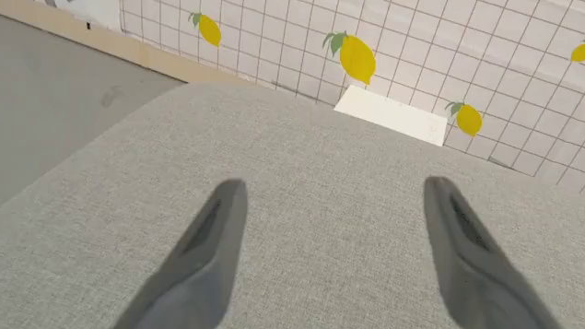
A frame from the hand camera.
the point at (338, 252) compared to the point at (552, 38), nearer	the point at (338, 252)
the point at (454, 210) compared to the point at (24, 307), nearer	the point at (454, 210)
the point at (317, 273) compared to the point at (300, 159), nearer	the point at (317, 273)
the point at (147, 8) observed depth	1.020 meters
